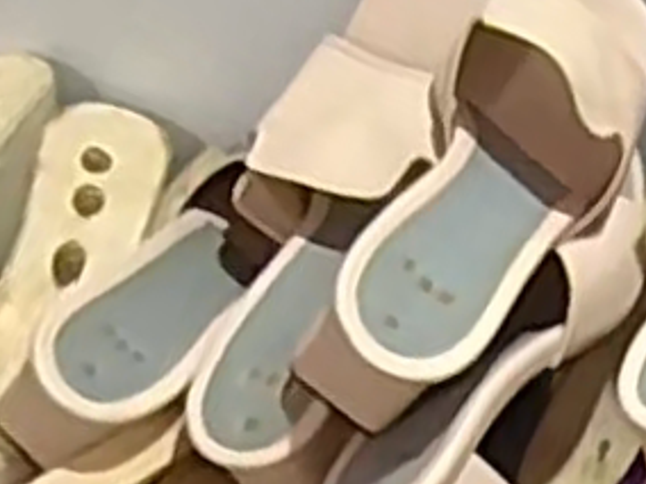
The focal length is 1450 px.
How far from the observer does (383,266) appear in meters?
0.502

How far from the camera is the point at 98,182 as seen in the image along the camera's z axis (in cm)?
71.6

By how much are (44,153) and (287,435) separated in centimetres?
23.9

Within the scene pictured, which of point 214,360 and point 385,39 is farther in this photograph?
point 385,39

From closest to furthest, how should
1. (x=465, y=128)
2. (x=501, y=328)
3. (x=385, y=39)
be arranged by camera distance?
(x=501, y=328) → (x=465, y=128) → (x=385, y=39)

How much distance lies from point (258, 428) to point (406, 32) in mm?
210

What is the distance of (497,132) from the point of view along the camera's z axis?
1.907 ft

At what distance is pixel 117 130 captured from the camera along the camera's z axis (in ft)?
2.413

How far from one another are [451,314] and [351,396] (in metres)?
0.055

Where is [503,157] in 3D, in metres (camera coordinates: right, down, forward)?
(0.072, -0.034, 0.577)

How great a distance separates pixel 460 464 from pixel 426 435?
20mm

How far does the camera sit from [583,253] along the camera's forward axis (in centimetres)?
56.0

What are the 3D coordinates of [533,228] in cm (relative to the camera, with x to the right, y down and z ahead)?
(7.8, -0.5, 53.5)

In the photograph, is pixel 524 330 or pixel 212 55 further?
pixel 212 55

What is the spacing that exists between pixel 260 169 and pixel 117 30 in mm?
171

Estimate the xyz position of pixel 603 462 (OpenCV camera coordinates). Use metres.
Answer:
(0.122, 0.096, 0.628)

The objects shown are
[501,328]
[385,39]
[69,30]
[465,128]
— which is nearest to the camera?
[501,328]

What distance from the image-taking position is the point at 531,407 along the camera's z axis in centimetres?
63.6

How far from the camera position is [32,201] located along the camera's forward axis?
705 millimetres

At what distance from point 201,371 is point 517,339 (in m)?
0.123

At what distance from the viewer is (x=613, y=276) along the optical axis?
1.853 ft

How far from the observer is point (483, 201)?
0.535 meters

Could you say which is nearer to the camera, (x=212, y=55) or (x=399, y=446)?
(x=399, y=446)
